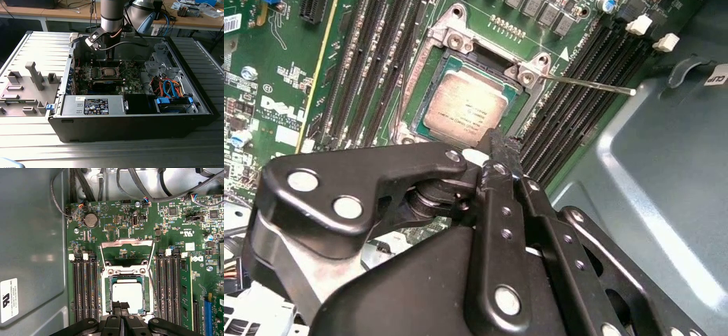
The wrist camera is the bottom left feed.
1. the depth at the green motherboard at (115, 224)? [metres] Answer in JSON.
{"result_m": 0.210}
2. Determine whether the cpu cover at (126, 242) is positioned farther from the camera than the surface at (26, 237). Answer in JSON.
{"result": true}
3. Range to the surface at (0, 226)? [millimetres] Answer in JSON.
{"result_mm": 100}
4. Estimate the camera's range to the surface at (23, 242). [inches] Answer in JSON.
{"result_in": 4.9}
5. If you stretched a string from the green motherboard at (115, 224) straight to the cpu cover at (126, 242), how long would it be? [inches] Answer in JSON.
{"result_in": 1.3}
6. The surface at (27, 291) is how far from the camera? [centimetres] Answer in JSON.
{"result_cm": 12.6}
